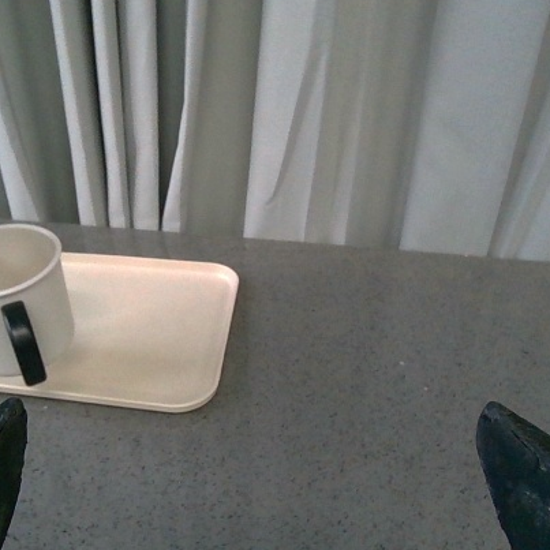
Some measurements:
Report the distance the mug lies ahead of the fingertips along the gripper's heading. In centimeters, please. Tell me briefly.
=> Around 26.9 cm forward.
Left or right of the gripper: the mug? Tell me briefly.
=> Pretty sure it's left.
